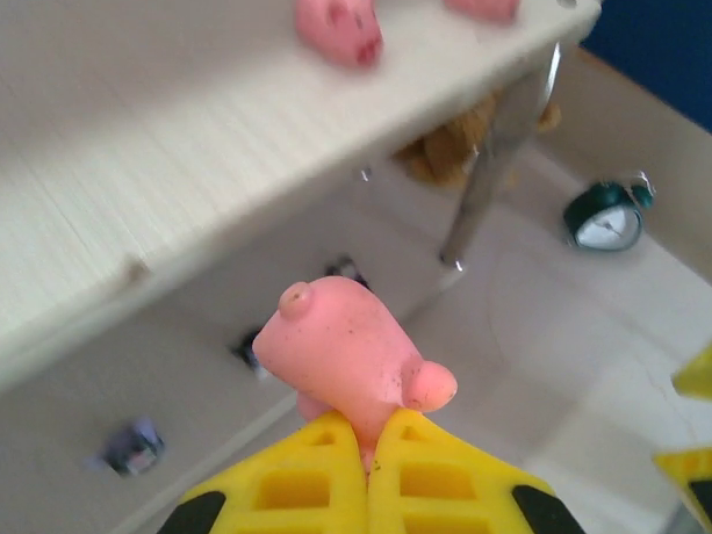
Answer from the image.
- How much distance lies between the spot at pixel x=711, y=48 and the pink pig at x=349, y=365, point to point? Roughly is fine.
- About 68 cm.
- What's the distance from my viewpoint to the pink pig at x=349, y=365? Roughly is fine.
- About 9 cm.
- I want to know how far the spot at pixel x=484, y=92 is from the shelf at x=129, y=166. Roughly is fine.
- About 18 cm.
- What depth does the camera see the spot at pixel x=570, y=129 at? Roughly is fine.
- About 73 cm.
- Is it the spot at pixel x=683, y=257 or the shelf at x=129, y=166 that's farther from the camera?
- The spot at pixel x=683, y=257.
